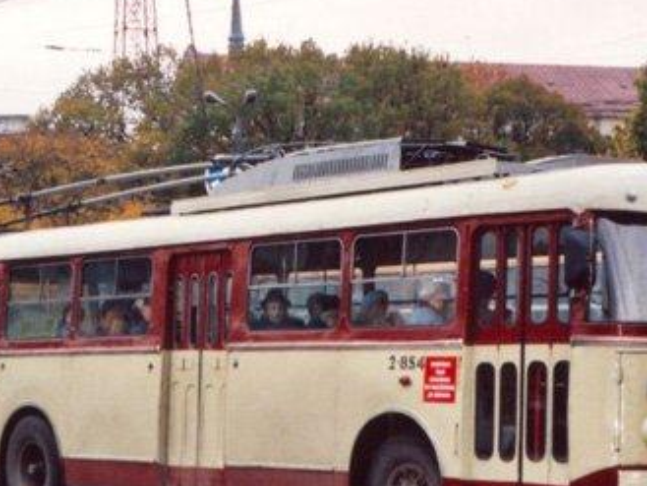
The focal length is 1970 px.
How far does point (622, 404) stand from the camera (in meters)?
12.8

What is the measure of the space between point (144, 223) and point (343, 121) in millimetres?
53280

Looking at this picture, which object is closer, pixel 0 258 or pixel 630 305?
pixel 630 305

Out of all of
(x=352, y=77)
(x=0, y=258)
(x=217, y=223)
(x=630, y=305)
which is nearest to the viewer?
(x=630, y=305)

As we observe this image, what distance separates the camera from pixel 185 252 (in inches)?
676

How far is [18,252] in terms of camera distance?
783 inches

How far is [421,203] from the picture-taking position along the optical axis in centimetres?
1457

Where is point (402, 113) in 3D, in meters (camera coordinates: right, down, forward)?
(2.96, -4.88, 74.20)

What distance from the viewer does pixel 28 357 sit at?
19.4 m

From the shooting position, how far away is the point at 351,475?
14938mm

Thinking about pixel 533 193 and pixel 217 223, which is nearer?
pixel 533 193

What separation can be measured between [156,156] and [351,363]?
59.3m

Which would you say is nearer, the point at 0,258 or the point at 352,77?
the point at 0,258

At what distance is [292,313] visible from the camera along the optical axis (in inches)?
623

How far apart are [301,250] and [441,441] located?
8.13ft

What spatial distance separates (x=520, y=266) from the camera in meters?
13.7

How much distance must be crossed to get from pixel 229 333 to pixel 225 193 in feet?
5.31

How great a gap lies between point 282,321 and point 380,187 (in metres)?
1.39

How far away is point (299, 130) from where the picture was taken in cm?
7009

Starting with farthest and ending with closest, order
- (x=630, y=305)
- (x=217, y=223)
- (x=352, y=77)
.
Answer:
1. (x=352, y=77)
2. (x=217, y=223)
3. (x=630, y=305)

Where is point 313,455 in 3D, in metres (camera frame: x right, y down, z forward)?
(-0.08, 1.66, 15.35)

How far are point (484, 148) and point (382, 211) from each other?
4.81 ft

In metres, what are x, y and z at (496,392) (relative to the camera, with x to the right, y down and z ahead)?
(1.20, 1.03, 13.64)
